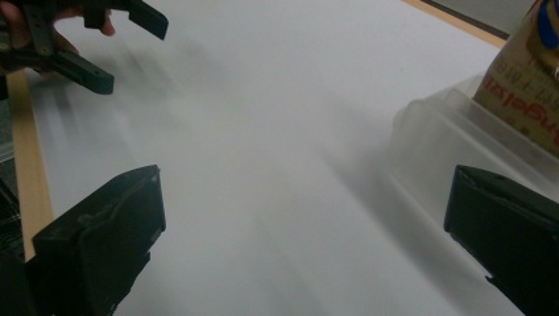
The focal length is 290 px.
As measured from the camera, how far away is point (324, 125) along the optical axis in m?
0.283

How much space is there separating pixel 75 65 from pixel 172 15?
9.13 inches

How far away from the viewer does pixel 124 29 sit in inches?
15.37

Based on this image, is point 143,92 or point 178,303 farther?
point 143,92

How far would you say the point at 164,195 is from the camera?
242mm

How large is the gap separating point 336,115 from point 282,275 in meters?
0.165

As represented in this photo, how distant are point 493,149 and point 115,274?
21.6 centimetres

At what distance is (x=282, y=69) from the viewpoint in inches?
13.29

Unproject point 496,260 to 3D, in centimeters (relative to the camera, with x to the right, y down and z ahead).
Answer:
(5.3, 2.5, 7.0)

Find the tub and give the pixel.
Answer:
(435,144)

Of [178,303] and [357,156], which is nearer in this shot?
[178,303]

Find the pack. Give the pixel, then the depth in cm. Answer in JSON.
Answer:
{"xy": [521, 79], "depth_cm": 16.7}

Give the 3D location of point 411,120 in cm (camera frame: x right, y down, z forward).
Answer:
(10.0, -2.8, 21.4)

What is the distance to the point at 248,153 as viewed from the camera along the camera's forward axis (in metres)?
0.265

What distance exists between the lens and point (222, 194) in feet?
0.790

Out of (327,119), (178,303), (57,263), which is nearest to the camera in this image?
(57,263)

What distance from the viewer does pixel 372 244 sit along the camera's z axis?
8.40 inches

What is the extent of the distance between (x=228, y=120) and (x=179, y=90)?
0.076m

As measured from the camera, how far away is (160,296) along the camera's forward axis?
0.641 ft
